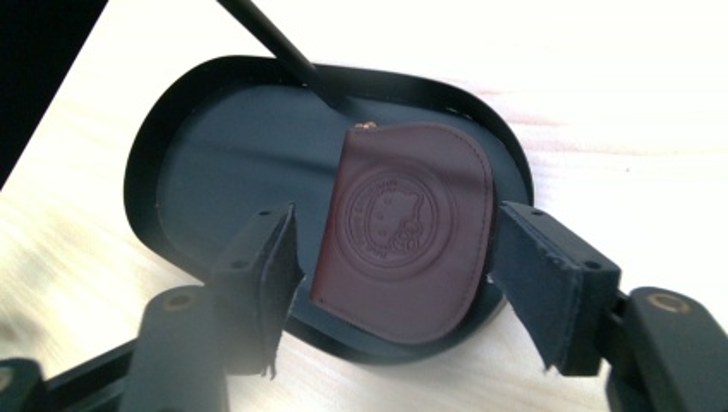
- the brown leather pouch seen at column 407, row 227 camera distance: 18.1 cm
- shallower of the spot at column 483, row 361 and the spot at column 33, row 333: The spot at column 483, row 361
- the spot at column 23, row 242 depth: 37.4 cm
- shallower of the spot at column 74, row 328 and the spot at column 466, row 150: The spot at column 466, row 150
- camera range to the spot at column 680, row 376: 5.0 cm
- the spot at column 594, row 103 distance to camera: 19.1 cm
